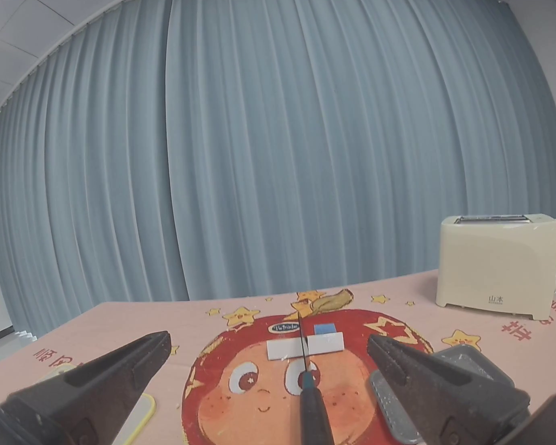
1. depth from camera for the point at (115, 321)
~16.6 inches.
2. what is distance of the point at (335, 277) to the camera
~40.2 inches.
3. camera-to-point at (132, 106) minus camera-to-point at (224, 351)?
~27.1 inches.
